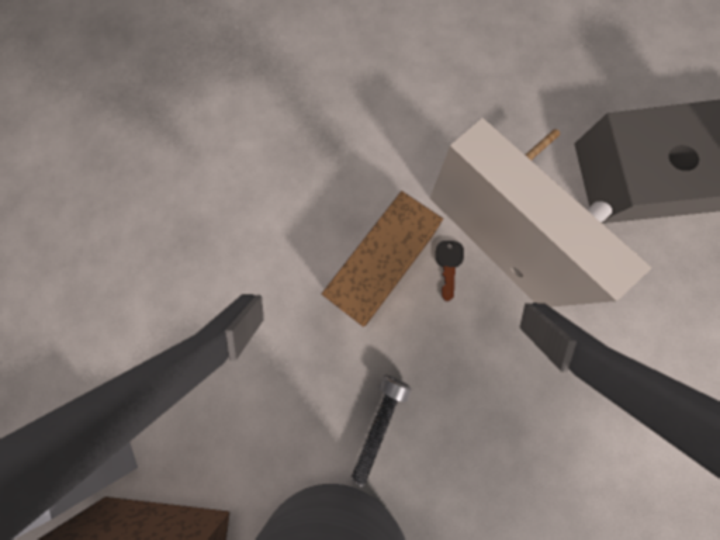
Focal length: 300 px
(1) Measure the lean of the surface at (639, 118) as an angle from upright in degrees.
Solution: 90
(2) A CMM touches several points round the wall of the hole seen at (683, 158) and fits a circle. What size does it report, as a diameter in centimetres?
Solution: 1.7
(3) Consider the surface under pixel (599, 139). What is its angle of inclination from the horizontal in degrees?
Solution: 90
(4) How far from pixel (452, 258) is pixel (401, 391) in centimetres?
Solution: 9.2
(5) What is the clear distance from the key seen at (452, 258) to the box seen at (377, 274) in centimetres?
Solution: 0.6
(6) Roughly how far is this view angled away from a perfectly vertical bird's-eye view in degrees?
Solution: 11
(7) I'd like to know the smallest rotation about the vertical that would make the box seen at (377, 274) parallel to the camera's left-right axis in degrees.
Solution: 53
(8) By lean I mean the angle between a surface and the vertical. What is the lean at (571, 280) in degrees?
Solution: 0
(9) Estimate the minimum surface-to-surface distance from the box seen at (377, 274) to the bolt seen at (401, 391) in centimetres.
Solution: 3.2
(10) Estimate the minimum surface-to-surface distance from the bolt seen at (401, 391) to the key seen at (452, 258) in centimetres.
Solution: 5.9
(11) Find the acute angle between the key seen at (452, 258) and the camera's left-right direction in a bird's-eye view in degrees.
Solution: 84
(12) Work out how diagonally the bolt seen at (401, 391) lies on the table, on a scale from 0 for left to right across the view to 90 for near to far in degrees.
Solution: 66
